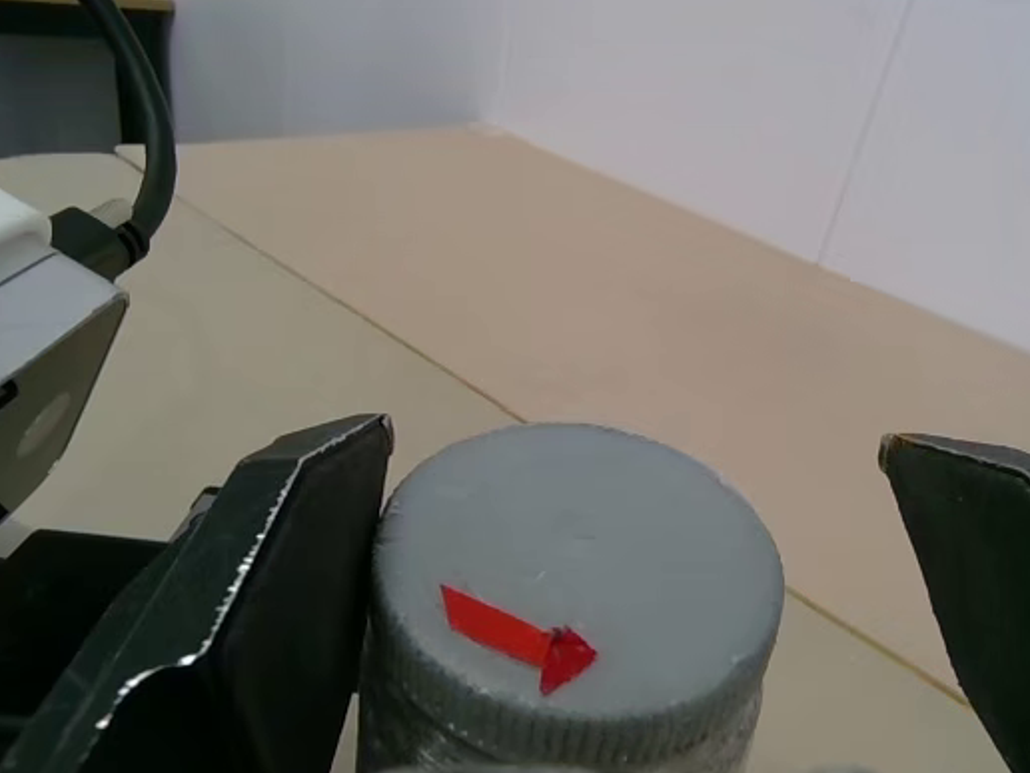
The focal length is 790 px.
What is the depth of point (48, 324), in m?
0.093
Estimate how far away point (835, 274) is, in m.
0.696
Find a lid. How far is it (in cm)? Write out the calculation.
Pixel: (583, 528)
Opposite edges: (376, 596), (781, 596)
Size in pixels = 781 - 376 = 405 px
Physical size ~ 4.3 cm
Depth = focal length * physical size / size in pixels = 790 * 4.3 / 405 = 8.4 cm
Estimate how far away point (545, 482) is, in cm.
8.7
